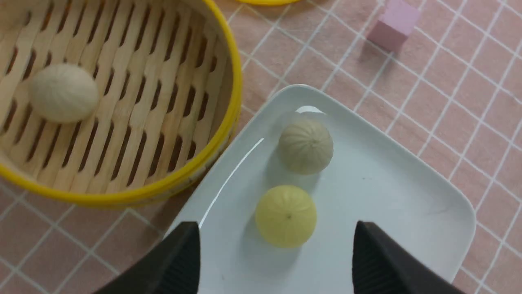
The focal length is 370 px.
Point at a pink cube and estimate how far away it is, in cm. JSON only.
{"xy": [388, 35], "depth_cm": 38.2}
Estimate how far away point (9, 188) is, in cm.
32.3
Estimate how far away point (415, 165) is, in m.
0.362
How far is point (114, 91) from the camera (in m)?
0.327
